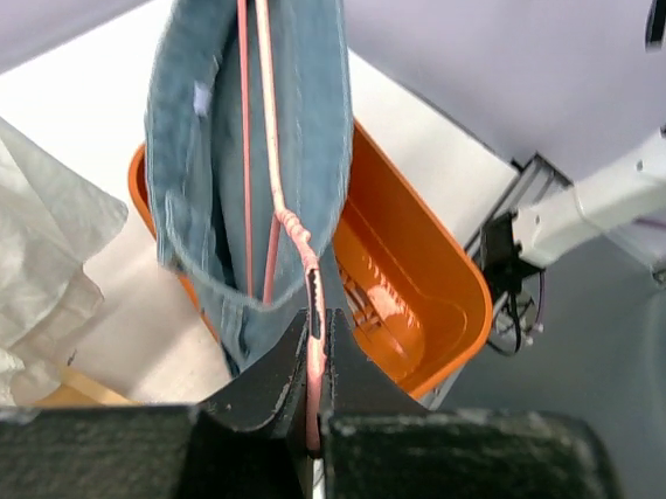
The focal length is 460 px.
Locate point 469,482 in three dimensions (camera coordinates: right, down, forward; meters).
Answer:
(0.009, 0.016, 0.030)

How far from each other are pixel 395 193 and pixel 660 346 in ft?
1.761

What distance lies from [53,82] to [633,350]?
99.8 cm

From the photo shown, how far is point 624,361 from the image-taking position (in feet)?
2.288

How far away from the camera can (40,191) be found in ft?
0.967

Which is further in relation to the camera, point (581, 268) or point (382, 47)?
point (382, 47)

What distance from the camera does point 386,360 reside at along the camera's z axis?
0.594m

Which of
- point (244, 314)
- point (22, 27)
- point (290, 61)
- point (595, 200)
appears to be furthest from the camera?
point (22, 27)

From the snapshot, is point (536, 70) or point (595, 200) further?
point (536, 70)

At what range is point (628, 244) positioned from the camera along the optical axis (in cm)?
81.2

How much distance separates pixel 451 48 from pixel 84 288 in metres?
0.716

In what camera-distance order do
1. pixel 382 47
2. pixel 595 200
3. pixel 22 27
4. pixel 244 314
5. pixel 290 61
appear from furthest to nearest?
pixel 382 47 → pixel 22 27 → pixel 595 200 → pixel 244 314 → pixel 290 61

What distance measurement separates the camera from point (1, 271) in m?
0.300

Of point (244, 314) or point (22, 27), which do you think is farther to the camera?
point (22, 27)

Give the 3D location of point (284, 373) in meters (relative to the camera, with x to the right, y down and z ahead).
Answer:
(-0.010, 0.025, 0.091)

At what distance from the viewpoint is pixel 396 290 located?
63.8cm

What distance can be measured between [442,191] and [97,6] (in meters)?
0.667

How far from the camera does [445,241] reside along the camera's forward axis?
0.523 metres

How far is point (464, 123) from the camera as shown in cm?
90.8

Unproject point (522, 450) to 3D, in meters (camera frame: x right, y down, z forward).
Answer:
(0.013, 0.014, 0.031)

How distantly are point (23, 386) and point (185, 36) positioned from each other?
0.955 feet

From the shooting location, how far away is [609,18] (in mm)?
640

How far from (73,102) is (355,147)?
44.8 centimetres
